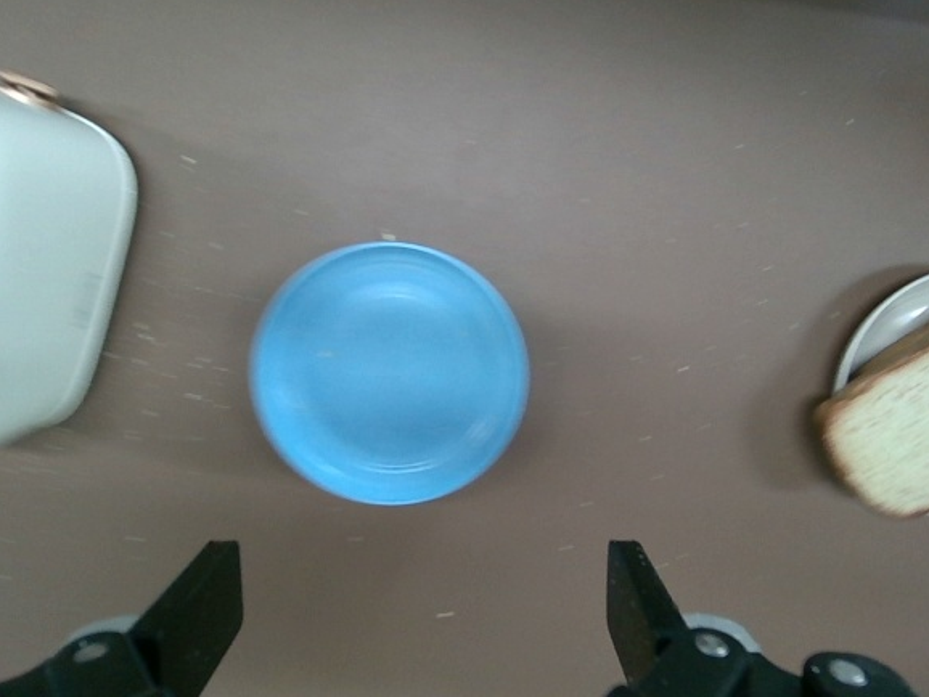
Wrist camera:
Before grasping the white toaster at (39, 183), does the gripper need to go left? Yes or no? yes
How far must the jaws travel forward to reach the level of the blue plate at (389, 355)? approximately 31.2 cm
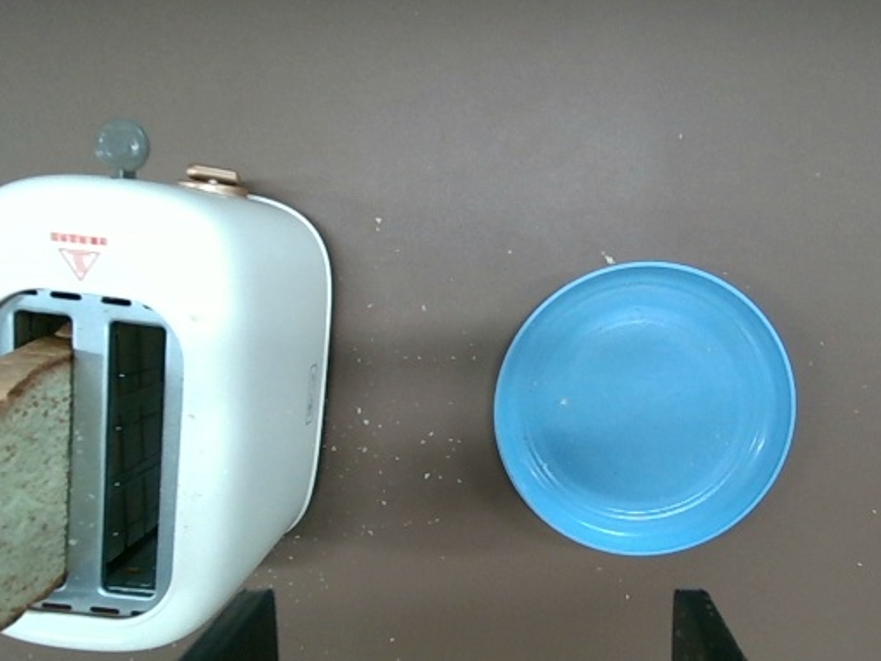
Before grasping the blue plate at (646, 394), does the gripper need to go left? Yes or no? no
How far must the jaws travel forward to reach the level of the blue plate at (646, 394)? approximately 29.6 cm
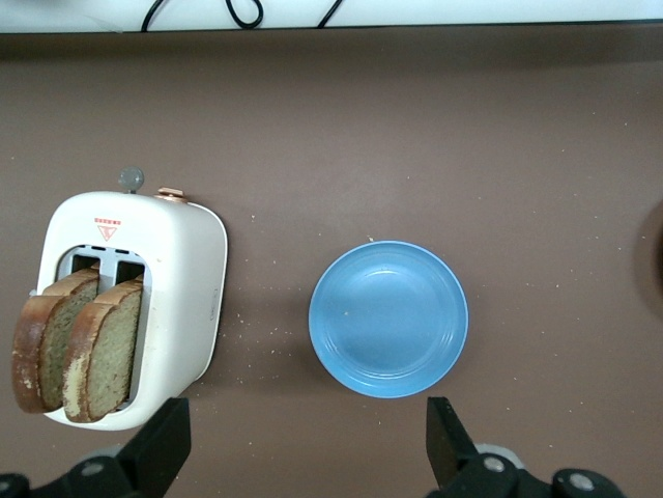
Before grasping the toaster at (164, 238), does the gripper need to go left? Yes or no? yes
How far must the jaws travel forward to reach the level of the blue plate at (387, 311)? approximately 35.2 cm
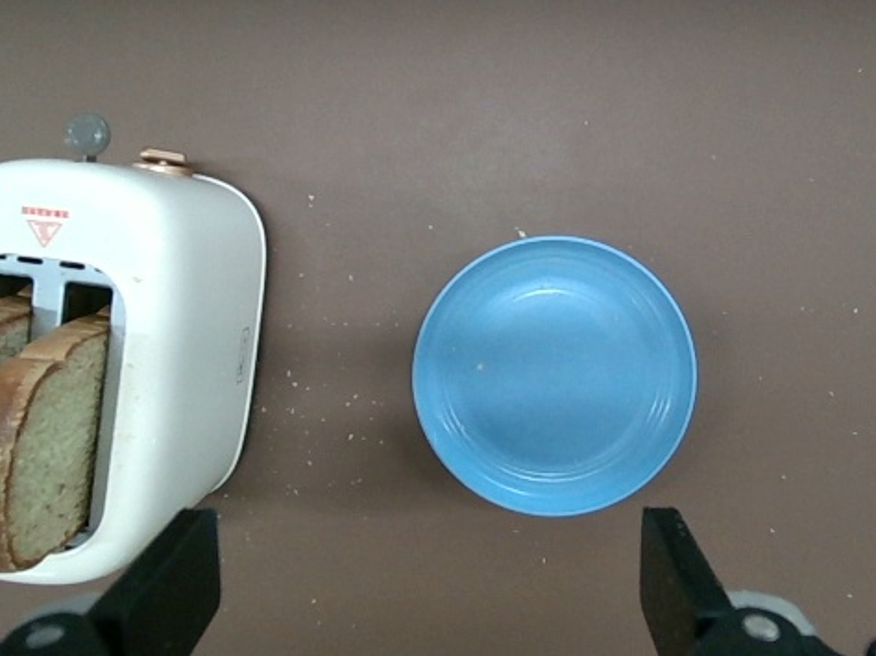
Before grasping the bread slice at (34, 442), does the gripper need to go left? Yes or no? yes
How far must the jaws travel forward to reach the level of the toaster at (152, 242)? approximately 20.4 cm
